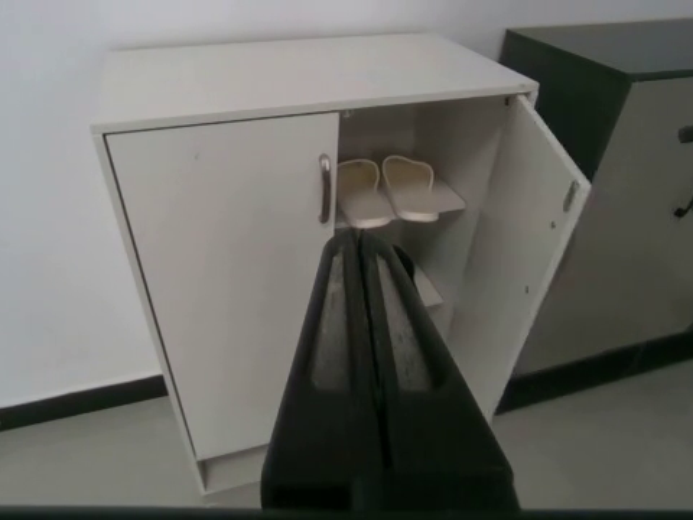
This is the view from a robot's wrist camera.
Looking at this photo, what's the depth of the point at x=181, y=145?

0.450 metres.

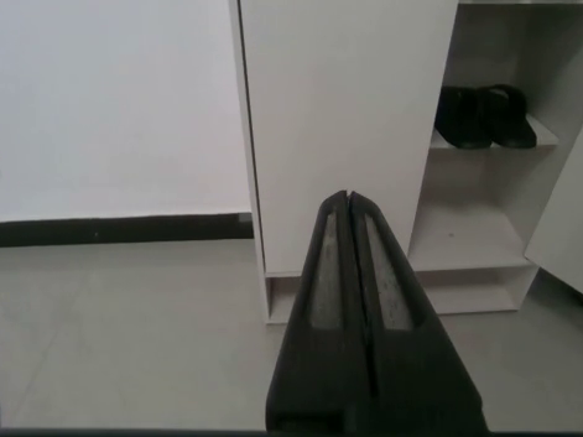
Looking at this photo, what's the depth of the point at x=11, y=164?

0.834 metres.

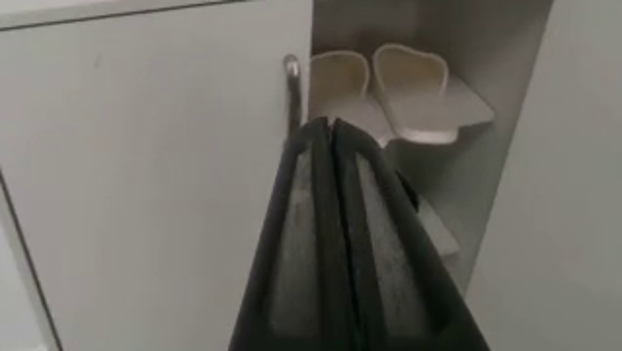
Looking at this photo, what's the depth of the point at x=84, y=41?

0.398 metres.

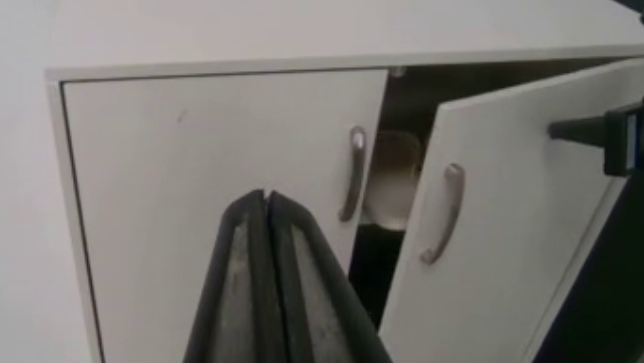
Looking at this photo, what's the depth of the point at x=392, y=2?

0.563 metres.

